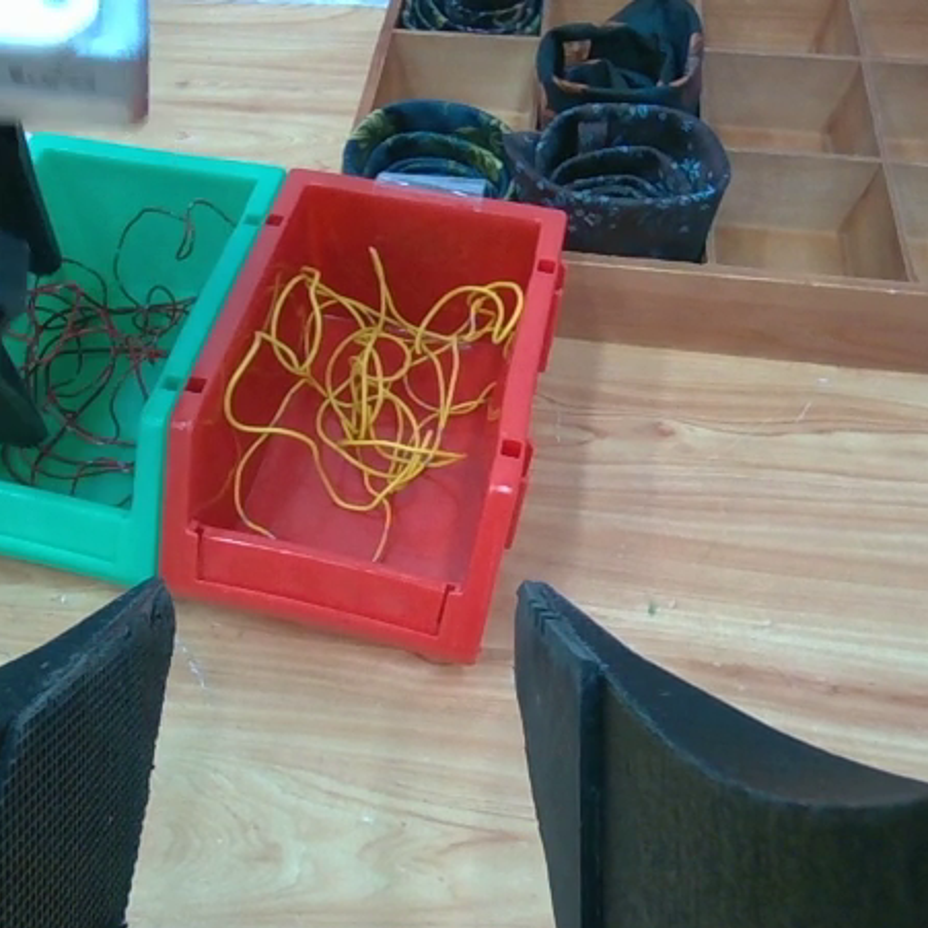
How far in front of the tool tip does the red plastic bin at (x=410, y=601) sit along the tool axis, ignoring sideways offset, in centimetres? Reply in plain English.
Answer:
8.9 cm from the fingertips.
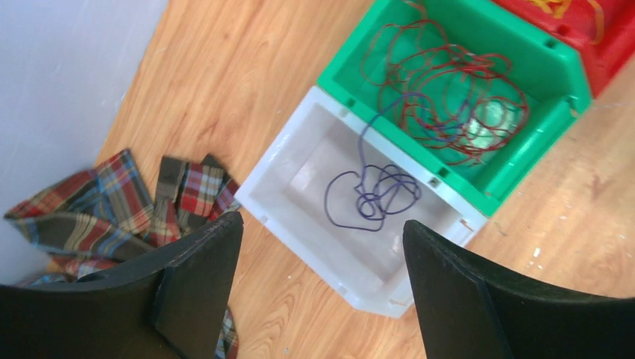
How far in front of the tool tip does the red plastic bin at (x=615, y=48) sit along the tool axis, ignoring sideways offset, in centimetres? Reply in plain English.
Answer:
14.9 cm from the fingertips.
